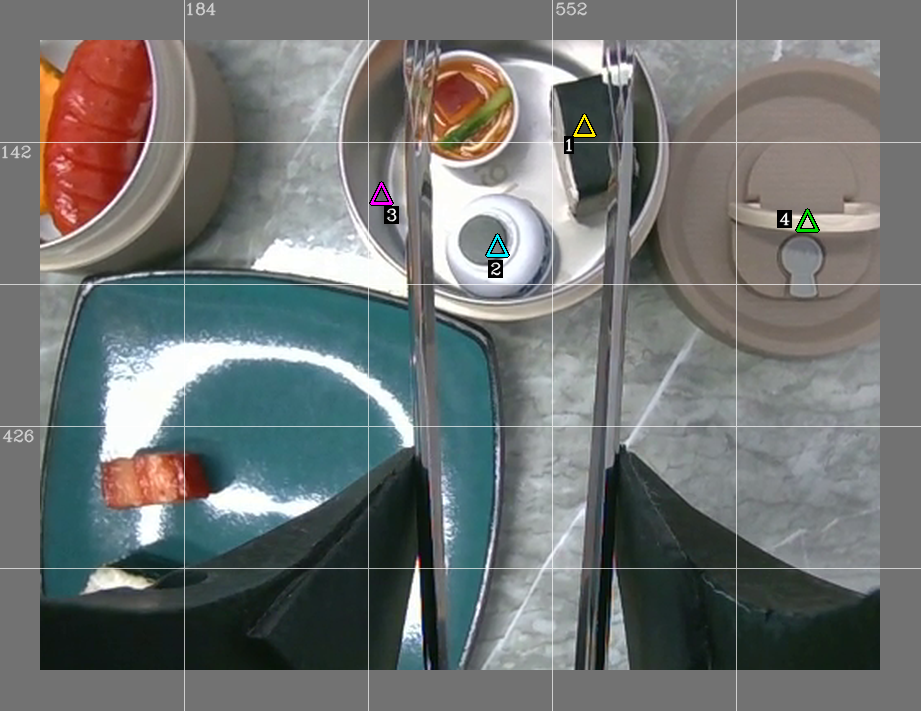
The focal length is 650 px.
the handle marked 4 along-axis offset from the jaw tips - 11 cm.
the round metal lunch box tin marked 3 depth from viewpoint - 25 cm.
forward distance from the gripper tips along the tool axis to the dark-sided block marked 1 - 13 cm.
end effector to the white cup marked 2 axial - 11 cm.
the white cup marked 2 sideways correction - Left by 1 cm.
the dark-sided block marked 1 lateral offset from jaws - Right by 2 cm.
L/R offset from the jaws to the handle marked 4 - Right by 10 cm.
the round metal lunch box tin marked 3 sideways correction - Left by 6 cm.
